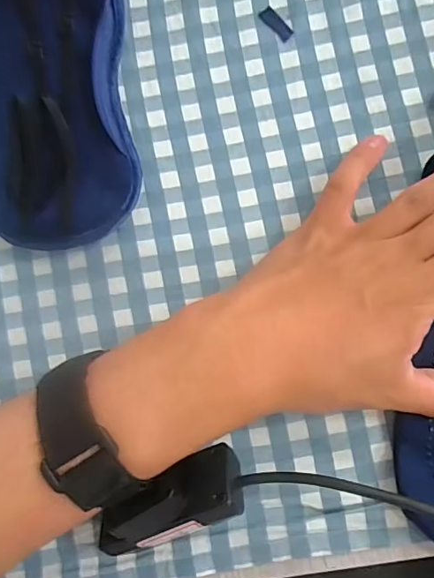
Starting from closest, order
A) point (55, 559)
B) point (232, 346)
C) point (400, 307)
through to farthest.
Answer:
point (232, 346) < point (400, 307) < point (55, 559)

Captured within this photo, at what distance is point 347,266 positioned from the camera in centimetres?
22.9

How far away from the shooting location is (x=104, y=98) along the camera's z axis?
0.937ft

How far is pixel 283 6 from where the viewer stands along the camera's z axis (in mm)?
291

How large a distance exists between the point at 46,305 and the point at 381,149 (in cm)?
20.4

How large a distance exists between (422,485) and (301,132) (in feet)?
0.653

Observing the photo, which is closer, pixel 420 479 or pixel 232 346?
pixel 232 346

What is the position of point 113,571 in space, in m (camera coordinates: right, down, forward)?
(-0.055, 0.150, 0.256)

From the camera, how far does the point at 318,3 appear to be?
0.951ft

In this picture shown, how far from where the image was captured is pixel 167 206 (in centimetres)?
28.4

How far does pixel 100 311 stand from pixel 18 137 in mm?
110

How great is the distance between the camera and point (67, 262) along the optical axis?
0.287 metres

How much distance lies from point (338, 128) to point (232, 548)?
0.772 feet

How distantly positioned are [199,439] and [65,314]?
0.126m

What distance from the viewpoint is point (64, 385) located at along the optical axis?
0.205 metres

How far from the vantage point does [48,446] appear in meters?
0.188

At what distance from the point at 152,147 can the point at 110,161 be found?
0.026m

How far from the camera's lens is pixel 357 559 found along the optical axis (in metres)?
0.245

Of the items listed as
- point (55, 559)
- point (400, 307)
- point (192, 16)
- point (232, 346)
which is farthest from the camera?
point (192, 16)

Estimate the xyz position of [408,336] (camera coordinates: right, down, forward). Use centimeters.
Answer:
(8.7, 2.2, 21.9)

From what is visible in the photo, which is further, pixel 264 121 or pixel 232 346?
pixel 264 121

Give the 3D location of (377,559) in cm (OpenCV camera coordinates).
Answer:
(8.3, 14.0, 24.4)

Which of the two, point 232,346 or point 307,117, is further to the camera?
point 307,117
